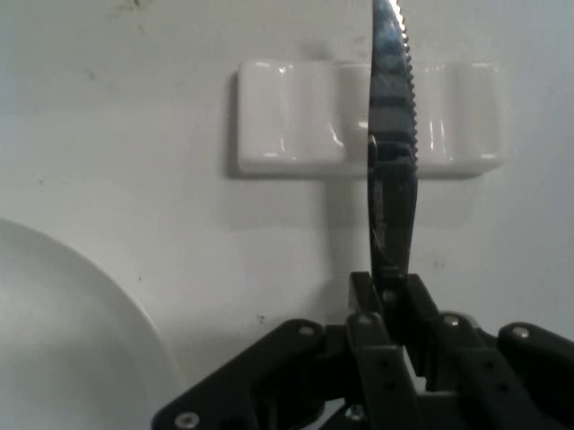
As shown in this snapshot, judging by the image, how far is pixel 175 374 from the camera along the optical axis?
0.199 metres

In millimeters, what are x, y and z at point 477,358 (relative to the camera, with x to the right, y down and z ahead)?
(39, 30, 114)

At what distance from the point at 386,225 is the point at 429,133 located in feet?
0.188

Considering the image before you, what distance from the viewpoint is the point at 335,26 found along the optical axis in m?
0.227

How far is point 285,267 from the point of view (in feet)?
0.733

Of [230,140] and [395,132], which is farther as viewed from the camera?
[230,140]

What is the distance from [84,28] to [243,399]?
0.572 feet

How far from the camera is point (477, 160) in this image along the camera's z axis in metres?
0.214

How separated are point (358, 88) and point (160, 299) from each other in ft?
0.379

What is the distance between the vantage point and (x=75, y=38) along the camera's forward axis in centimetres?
21.9

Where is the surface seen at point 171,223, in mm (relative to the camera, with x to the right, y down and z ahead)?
(-47, 4, 220)

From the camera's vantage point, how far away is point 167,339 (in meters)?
0.219

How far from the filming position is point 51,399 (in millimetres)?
212

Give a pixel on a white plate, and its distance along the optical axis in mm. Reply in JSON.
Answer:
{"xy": [73, 331], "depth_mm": 210}

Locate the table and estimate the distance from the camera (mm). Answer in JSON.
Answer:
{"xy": [134, 89], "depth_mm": 221}

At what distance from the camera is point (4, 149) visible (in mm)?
216

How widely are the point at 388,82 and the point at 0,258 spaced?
0.153 m

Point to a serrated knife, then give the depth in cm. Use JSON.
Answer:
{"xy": [392, 169], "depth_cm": 17.3}

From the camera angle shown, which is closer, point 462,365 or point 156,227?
point 462,365
